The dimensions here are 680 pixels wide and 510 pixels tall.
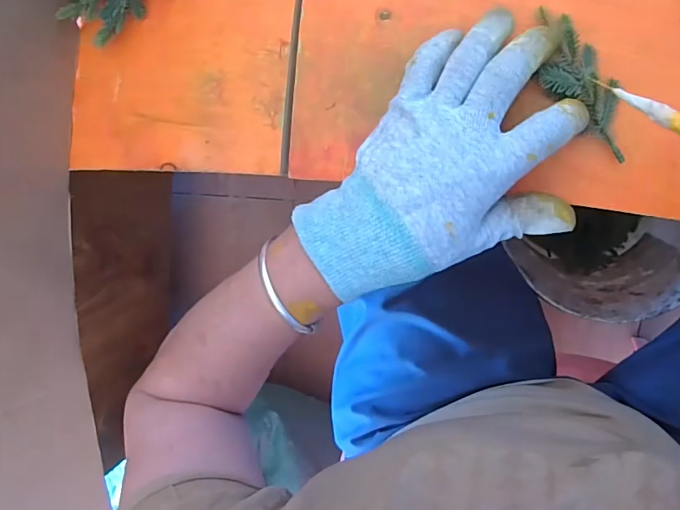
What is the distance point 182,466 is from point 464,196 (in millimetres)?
210

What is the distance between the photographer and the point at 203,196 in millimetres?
883

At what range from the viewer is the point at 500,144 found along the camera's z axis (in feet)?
0.752

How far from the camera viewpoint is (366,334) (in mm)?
461

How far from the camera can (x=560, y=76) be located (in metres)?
0.243

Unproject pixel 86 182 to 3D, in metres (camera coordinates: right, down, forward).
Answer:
(-0.320, -0.093, 0.572)

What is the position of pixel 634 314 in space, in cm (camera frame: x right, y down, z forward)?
(29.8, 5.9, 44.5)

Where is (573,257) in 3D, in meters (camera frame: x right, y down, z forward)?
(0.314, 0.002, 0.628)

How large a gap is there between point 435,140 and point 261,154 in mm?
122

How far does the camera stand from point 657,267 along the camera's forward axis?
51.8 cm

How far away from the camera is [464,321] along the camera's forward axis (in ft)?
1.436

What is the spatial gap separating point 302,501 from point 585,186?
0.768 feet

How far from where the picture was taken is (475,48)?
8.91 inches

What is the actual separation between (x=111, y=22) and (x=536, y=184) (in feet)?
1.029

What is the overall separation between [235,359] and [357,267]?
0.106 meters

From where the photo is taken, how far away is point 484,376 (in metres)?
0.413

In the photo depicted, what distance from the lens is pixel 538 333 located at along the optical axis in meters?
0.467
